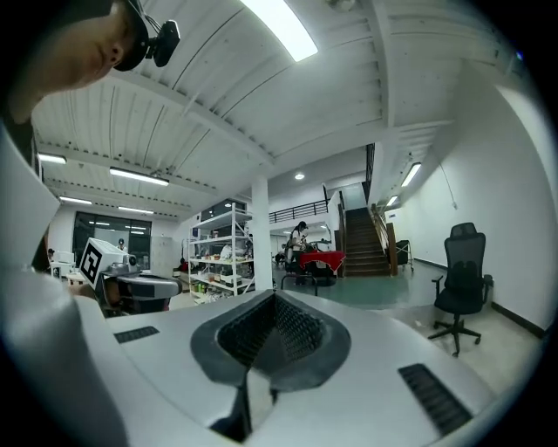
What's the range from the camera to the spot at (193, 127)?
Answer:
It's about 4.7 ft away.
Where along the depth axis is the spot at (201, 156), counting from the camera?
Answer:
Somewhere near 6.9 ft.
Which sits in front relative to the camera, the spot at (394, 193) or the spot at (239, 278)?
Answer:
Looks like the spot at (239, 278).
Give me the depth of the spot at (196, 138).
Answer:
Roughly 5.4 ft.
